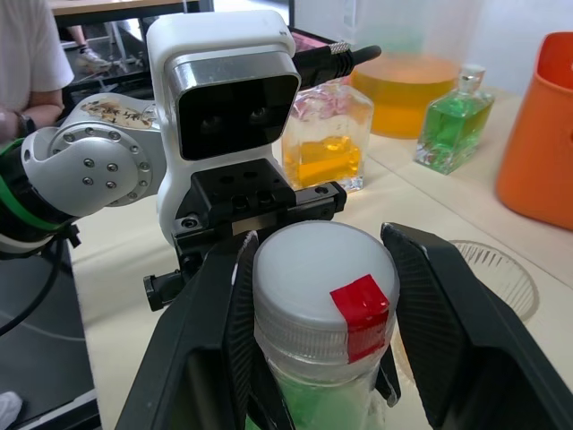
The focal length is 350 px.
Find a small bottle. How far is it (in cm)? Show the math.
Location: (457, 116)
Edge pixels: (436, 170), (475, 66)
Apparent size = √((475 - 436)² + (170 - 66)²) = 111 px
Actual size ≈ 13.5 cm
Depth = focal length × actual size / apparent size = 350 × 13.5 / 111 = 42.6 cm
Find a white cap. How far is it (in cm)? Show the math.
Location: (311, 259)
Edge pixels: (326, 221), (326, 379)
Apparent size = 379 - 221 = 158 px
Actual size ≈ 4.0 cm
Depth = focal length × actual size / apparent size = 350 × 4.0 / 158 = 8.9 cm
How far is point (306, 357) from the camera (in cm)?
7.9
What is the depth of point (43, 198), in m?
0.205
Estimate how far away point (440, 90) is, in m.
0.513
